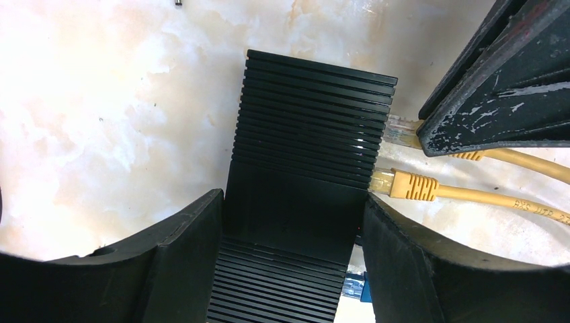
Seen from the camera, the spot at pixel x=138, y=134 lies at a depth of 0.162 metres.
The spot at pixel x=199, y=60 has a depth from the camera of 0.153 metres.
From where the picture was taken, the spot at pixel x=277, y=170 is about 0.133 metres away.
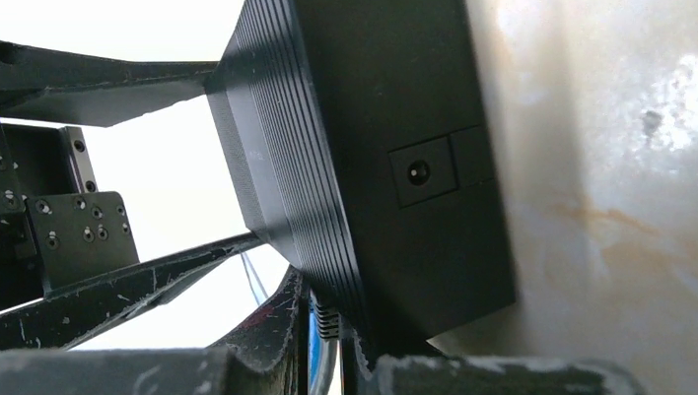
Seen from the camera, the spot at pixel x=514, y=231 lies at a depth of 0.073 metres.
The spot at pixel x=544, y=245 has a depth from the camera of 0.067 metres.
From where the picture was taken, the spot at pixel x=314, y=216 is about 0.090 metres away.
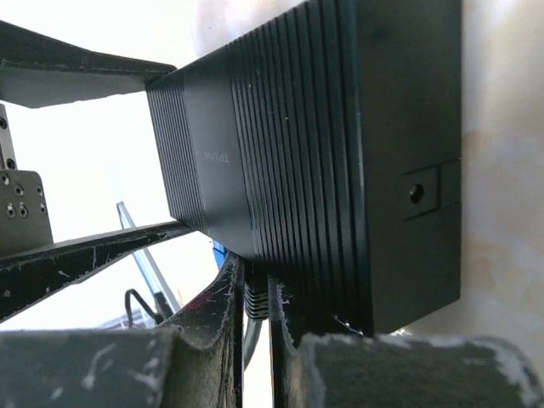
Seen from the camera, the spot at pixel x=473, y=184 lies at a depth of 0.077 metres.
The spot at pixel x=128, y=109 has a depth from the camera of 0.348 metres.
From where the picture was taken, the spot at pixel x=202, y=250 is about 0.272 metres away.
